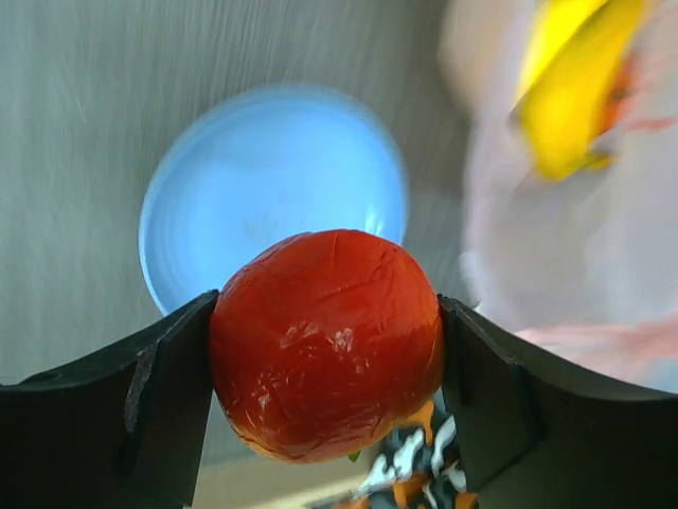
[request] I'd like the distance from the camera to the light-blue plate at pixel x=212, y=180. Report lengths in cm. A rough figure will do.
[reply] The depth is 28 centimetres.
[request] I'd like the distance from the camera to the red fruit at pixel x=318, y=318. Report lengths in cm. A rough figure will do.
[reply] The depth is 10 centimetres.
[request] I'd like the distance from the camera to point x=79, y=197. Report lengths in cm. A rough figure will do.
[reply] The depth is 26 centimetres.
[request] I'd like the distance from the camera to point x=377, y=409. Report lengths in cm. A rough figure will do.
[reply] The depth is 11 centimetres.
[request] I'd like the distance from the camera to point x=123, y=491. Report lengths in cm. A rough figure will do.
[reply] The depth is 8 centimetres.
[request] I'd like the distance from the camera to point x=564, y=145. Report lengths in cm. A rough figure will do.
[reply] The depth is 34 centimetres.
